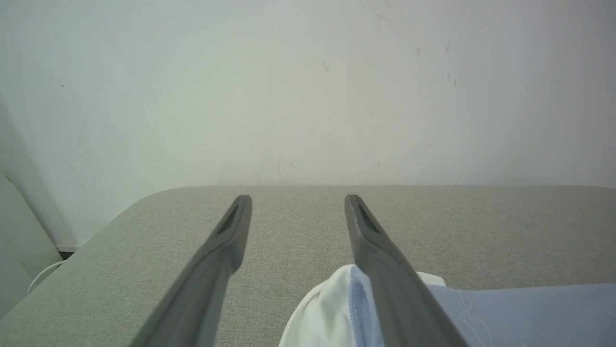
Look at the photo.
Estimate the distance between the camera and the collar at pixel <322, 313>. 21.4 centimetres
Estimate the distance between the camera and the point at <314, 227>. 34.0 centimetres
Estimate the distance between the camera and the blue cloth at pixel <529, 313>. 20.6 centimetres
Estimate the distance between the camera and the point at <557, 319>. 19.9 centimetres
